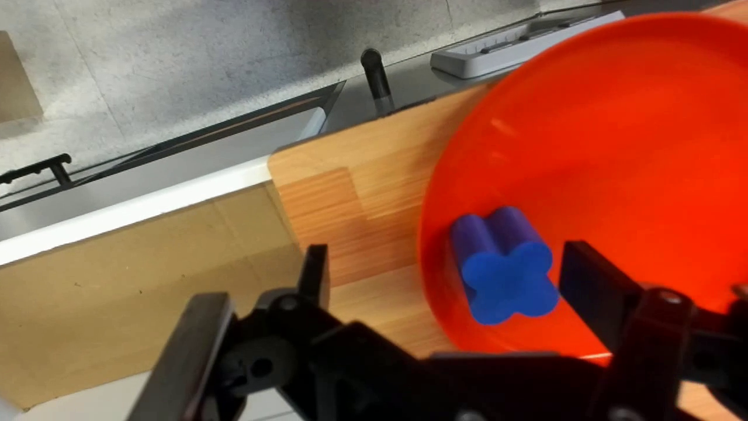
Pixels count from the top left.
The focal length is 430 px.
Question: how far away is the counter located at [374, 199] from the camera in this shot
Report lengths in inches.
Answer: 8.2 inches.

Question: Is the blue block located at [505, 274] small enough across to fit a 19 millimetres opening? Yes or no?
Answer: No.

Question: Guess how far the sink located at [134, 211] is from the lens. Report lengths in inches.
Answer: 9.0 inches.

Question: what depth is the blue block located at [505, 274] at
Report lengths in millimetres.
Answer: 174 millimetres.

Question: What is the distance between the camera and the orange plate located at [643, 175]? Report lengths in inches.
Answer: 7.7 inches.

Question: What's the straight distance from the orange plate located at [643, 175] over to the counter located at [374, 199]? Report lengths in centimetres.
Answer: 12.3 centimetres.

